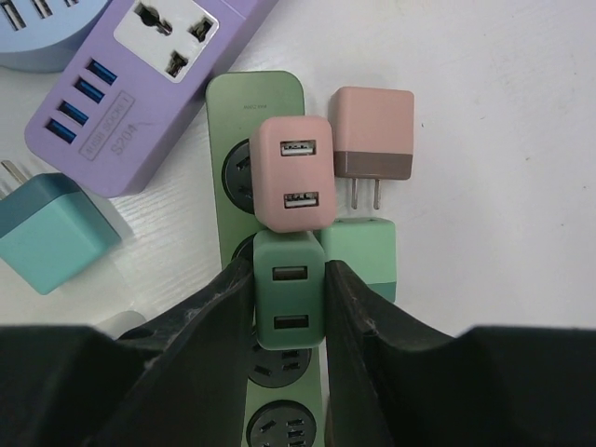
Q1. Would the green adapter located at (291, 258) have to shift left in the image to move horizontally toward the round blue socket hub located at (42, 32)? Return JSON.
A1. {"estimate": "yes"}

Q2. If the gripper pulled the round blue socket hub sideways toward itself, which way would the round blue socket hub slide, right or left, from the camera's view? Return JSON.
A2. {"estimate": "right"}

